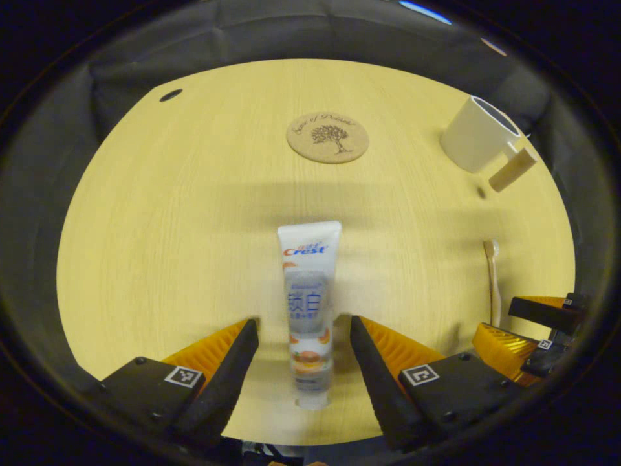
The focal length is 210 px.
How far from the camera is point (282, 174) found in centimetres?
20.6

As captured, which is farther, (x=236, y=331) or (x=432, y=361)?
(x=236, y=331)

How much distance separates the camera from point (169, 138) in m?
0.23

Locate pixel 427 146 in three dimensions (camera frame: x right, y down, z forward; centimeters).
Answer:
(16.9, -14.1, 23.8)

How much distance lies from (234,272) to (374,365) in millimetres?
138

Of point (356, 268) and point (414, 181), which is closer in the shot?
point (356, 268)

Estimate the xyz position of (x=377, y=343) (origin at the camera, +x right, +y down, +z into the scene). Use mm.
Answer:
(42, 76, 105)

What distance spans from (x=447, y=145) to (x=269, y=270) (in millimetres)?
303

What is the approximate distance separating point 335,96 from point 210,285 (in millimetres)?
359

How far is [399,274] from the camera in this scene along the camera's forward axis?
0.574 feet

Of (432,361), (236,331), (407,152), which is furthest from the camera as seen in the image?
(407,152)

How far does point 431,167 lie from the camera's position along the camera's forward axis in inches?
8.79

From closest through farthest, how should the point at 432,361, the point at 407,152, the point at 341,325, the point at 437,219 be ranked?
the point at 432,361 → the point at 341,325 → the point at 437,219 → the point at 407,152

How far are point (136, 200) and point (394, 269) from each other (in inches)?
12.09

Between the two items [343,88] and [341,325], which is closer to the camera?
[341,325]

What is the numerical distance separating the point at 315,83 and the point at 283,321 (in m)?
0.43

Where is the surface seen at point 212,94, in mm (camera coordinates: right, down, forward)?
(-183, -304, 278)

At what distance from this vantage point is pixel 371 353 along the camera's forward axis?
0.09 m

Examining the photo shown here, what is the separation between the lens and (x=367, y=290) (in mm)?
169

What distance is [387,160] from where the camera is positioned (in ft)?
0.72

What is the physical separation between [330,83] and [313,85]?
0.04 m

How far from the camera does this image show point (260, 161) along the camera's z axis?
0.694 ft

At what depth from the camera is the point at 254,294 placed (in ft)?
0.54
